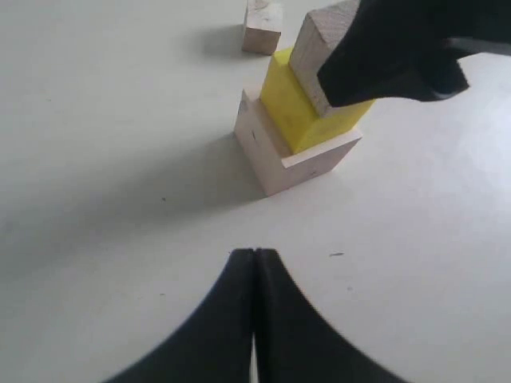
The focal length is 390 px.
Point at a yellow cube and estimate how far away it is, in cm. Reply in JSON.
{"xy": [304, 129], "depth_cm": 29.2}
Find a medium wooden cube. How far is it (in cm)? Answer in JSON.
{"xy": [263, 15], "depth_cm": 44.1}
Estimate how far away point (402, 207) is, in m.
0.414
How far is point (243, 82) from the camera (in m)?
0.443
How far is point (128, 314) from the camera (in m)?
0.334
